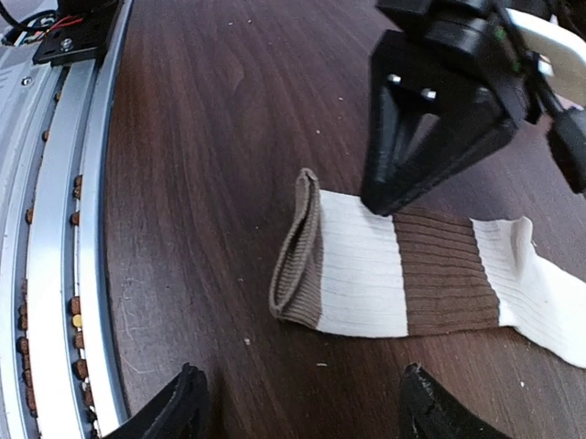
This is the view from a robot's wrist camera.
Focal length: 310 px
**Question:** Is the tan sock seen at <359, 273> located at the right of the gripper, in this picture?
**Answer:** yep

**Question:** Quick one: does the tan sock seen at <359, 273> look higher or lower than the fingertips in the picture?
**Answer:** In the picture, the tan sock seen at <359, 273> appears higher than the fingertips.

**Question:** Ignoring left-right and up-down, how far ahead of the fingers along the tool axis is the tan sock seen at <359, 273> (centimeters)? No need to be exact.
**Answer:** Estimated 7 centimeters.

